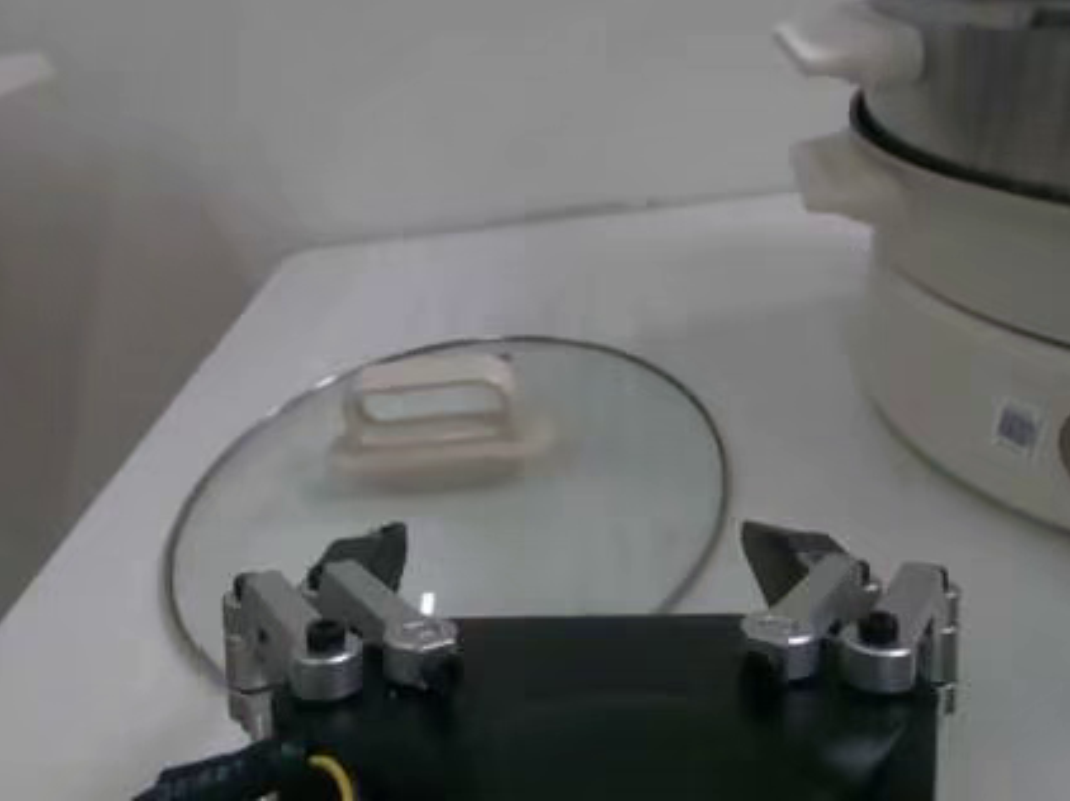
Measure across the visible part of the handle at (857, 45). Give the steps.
True span ≈ 5.3 cm
Edge pixels: (782, 45), (921, 45)
Span in the image = 921 − 782 = 139 px
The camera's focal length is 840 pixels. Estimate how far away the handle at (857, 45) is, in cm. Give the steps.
Depth = focal length × true span ÷ span in the image = 840 × 5.3 ÷ 139 = 32.0 cm
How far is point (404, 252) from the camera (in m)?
0.73
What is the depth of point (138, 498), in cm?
46.6
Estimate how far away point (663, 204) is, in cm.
72.9
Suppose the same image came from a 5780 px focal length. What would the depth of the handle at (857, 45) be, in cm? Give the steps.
Depth = focal length × true span ÷ span in the image = 5780 × 5.3 ÷ 139 = 220.4 cm
